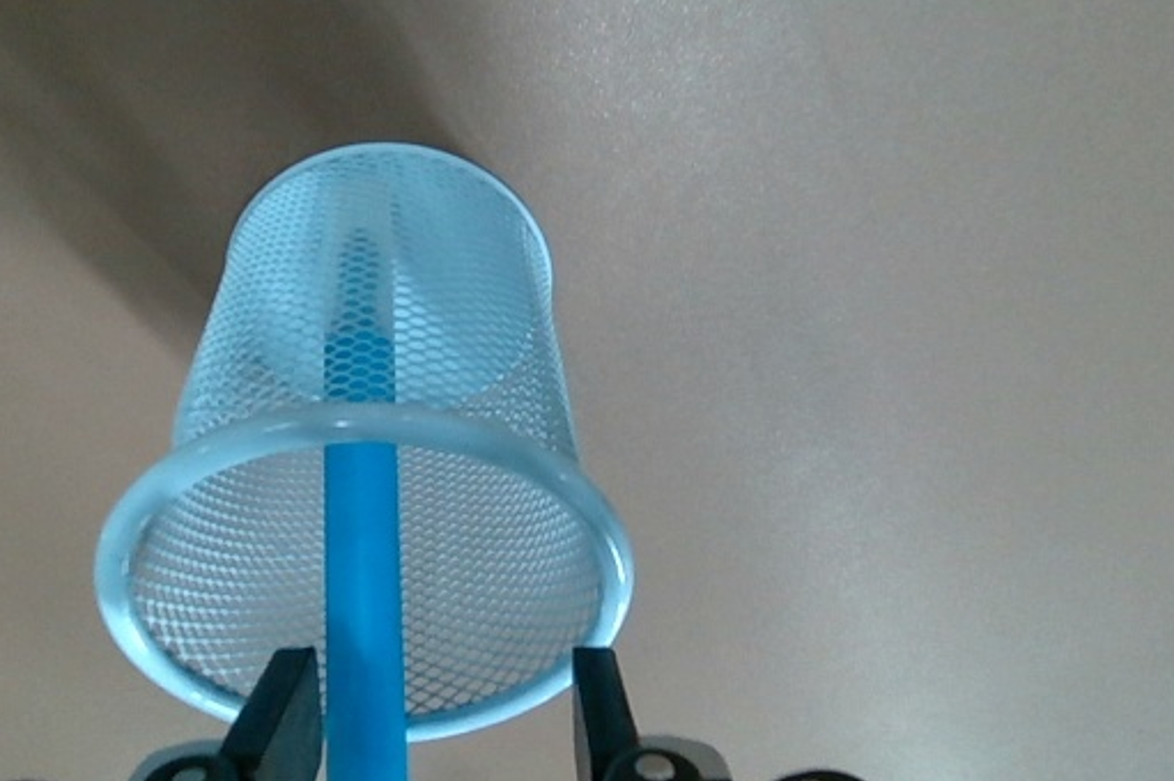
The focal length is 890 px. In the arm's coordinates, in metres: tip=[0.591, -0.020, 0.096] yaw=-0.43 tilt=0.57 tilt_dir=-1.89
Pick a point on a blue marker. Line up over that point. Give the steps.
Blue marker: pixel (361, 573)
Going straight down, the gripper lands at: (434, 463)
Gap right in the image ≈ -0.014 m
Gap up in the image ≈ 0.018 m (as if seen from straight overhead; perspective puts the point's pixel below the landing spot)
Image right, in the arm's axes = (cos(yaw), sin(yaw)) = (cos(-0.43), sin(-0.43)) = (0.909, -0.417)
Image up, in the arm's axes = (-sin(yaw), cos(yaw)) = (0.417, 0.909)
Move = gap right × image right + gap up × image up = -0.014 × (0.909, -0.417) + 0.018 × (0.417, 0.909) = (-0.005, 0.022) m
Goal = tip + move = (0.591, -0.020) + (-0.005, 0.022) = (0.586, 0.002) m
Length of the move = √((-0.005)² + 0.022²) = 0.023 m
Lined up before moving (within 0.02 m)? 0.023 ≥ 0.02, so no
